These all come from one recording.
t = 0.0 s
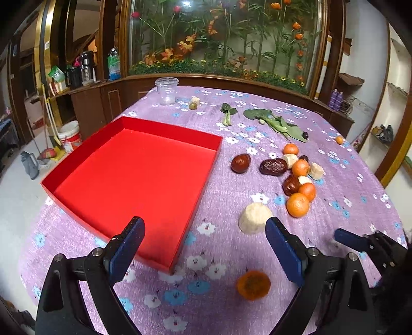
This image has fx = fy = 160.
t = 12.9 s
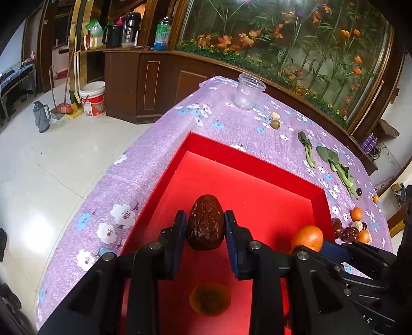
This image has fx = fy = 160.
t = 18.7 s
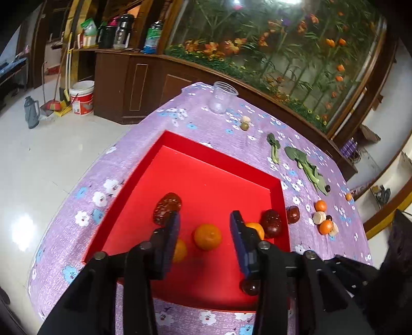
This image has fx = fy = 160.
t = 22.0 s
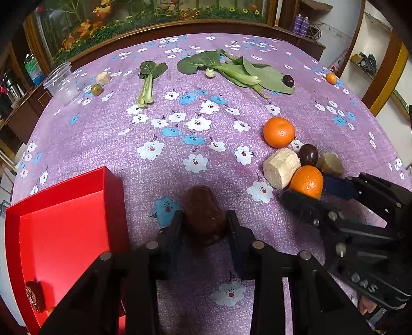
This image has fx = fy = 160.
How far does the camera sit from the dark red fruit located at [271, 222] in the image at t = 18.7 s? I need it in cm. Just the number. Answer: 21.4
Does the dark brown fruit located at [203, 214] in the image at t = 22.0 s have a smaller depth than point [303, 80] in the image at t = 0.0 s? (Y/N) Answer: Y
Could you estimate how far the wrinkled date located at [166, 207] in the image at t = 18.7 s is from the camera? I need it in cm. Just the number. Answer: 17.7
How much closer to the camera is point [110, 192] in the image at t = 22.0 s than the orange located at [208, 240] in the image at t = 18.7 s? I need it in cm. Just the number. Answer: 5.7
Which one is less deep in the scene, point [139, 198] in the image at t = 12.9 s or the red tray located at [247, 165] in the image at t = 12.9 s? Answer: point [139, 198] in the image at t = 12.9 s
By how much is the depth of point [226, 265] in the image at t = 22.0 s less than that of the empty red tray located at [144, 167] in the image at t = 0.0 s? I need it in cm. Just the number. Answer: 13.9
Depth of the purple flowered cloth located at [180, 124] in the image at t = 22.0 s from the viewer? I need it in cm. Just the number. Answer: 17.6
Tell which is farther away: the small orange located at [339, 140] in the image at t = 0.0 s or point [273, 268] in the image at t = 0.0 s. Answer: small orange located at [339, 140] in the image at t = 0.0 s
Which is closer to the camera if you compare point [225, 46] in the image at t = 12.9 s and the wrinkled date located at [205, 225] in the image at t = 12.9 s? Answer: wrinkled date located at [205, 225] in the image at t = 12.9 s
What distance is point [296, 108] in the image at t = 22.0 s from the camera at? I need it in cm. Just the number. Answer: 19.7
